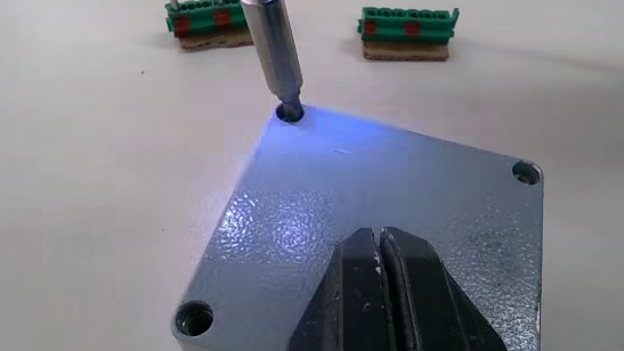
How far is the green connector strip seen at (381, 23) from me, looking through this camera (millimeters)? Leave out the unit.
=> 203
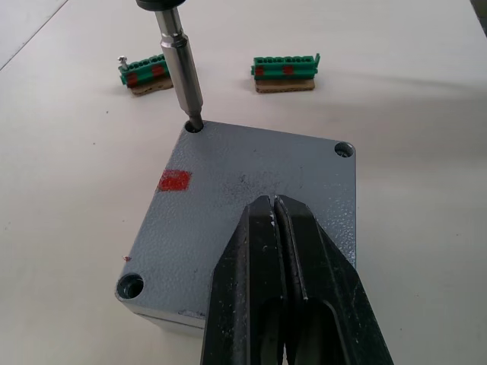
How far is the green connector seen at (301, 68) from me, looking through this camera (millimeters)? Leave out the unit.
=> 201
